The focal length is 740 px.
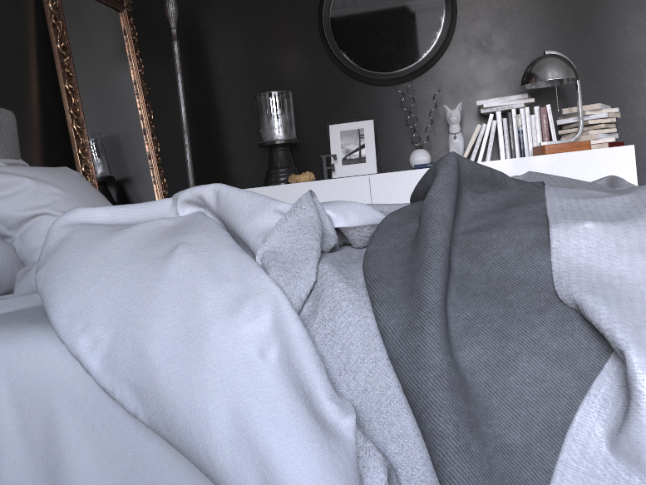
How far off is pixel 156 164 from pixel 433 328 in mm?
3815

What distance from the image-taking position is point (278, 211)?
1410 mm

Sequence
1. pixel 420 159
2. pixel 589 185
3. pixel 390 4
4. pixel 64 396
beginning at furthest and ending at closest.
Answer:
pixel 390 4 → pixel 420 159 → pixel 589 185 → pixel 64 396

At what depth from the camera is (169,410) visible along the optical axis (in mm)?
1128

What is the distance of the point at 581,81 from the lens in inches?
184

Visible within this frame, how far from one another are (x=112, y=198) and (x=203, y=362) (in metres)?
3.06

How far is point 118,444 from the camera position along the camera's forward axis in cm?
125

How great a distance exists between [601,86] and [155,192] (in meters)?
2.88

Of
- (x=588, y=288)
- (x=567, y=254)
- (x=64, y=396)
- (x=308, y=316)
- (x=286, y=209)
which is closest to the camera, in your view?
(x=588, y=288)

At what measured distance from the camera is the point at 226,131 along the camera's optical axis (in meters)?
5.19

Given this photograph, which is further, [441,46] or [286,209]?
[441,46]

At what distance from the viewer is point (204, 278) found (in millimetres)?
1247

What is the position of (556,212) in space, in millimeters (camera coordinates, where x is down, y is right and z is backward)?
(-49, 380, -1201)

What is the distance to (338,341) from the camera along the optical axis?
1112 mm

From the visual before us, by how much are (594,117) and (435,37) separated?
1.16 m

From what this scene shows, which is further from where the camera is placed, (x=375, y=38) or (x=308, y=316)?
(x=375, y=38)

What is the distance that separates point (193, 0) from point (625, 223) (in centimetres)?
459

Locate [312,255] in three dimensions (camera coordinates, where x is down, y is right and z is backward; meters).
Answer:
(0.02, -0.02, -1.28)

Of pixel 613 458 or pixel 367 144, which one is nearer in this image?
pixel 613 458

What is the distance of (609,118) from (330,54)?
1832mm

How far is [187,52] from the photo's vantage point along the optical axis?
5201 mm

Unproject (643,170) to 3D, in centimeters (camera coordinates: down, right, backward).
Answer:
(-45, 202, -465)

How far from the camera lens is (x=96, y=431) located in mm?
1258
